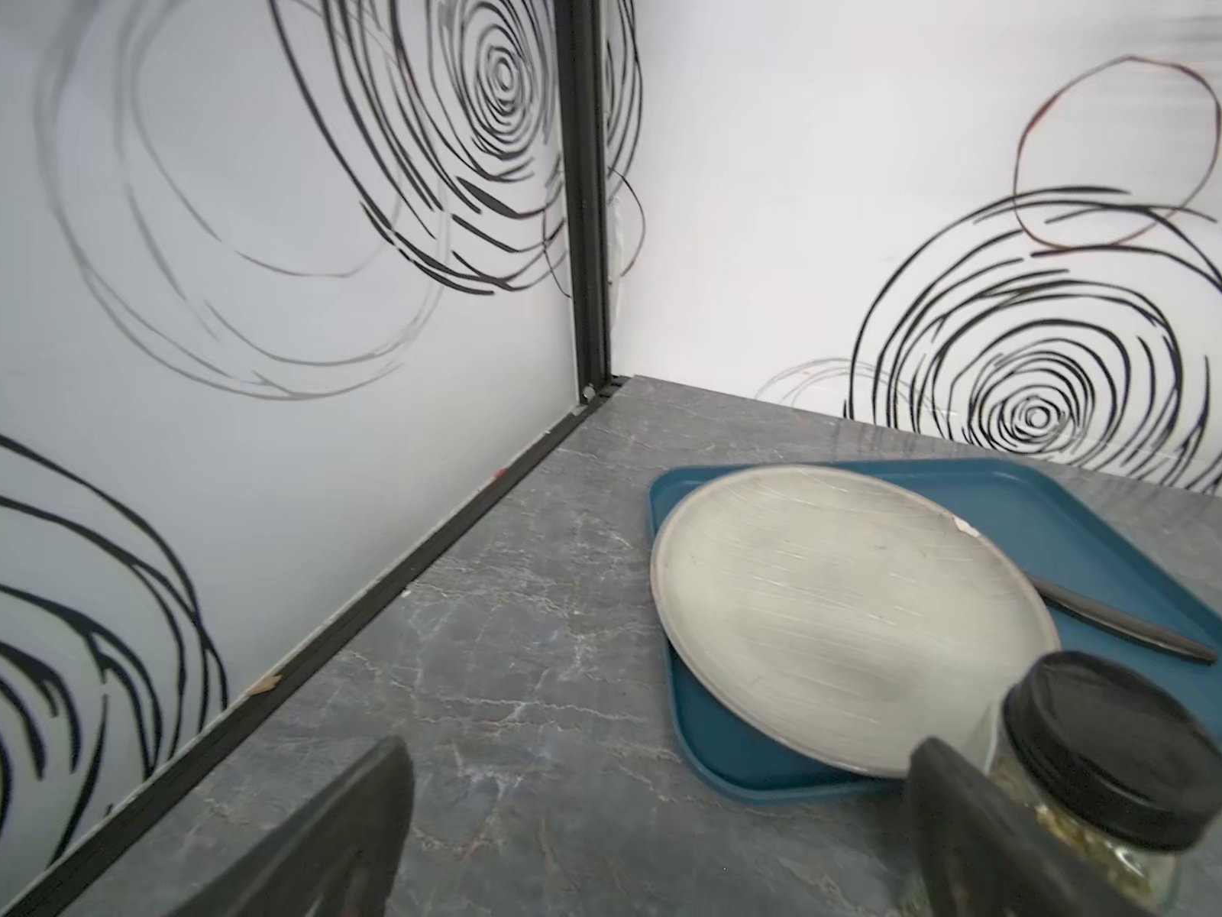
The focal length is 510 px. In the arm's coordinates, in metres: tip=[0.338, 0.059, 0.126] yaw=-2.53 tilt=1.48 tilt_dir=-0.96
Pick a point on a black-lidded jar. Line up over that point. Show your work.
Black-lidded jar: at (1107, 759)
Going straight down, the gripper lands: below the picture
Offset right in the picture: about 0.105 m
Offset up in the picture: about 0.013 m
Picture right, in the arm's axes = (cos(yaw), sin(yaw)) = (cos(-2.53), sin(-2.53)) = (-0.819, -0.574)
Picture up, in the arm's axes = (-sin(yaw), cos(yaw)) = (0.574, -0.819)
Move = offset right * picture right + offset up * picture up = 0.105 * (-0.819, -0.574) + 0.013 * (0.574, -0.819) = (-0.079, -0.071) m
Target = tip + move = (0.338, 0.059) + (-0.079, -0.071) = (0.259, -0.012) m
Length of the move = sqrt((-0.079)^2 + (-0.071)^2) = 0.106 m
Already lined up (within 0.02 m)? 0.106 >= 0.02, so no
